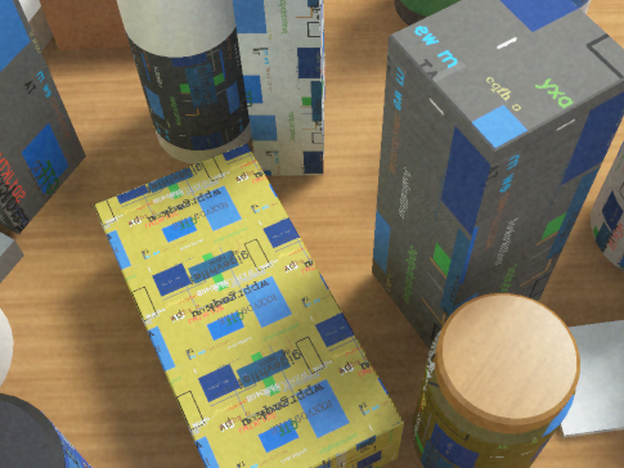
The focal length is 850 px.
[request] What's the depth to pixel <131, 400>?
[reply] 45.9 cm
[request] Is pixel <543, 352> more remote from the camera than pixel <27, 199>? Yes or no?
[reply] no
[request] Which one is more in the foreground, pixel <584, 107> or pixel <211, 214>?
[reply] pixel <584, 107>
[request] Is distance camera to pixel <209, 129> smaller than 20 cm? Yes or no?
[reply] no
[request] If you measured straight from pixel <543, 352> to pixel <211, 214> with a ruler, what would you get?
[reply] 18.8 cm
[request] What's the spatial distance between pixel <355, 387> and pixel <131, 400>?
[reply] 13.4 cm
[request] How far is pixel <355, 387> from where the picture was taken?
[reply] 39.7 cm
